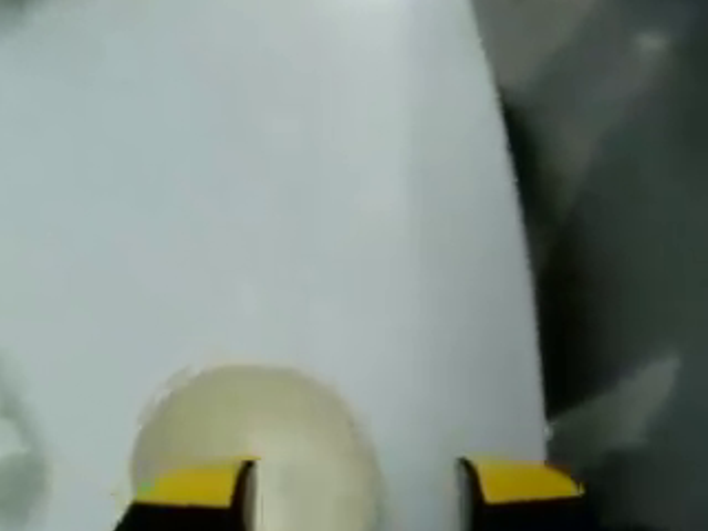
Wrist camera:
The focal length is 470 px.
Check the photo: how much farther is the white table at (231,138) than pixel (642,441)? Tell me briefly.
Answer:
Roughly 5 inches.
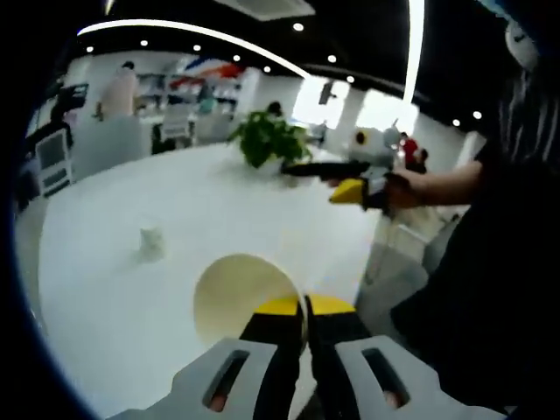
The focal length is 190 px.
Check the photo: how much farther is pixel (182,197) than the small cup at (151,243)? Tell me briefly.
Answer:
Roughly 10 inches.
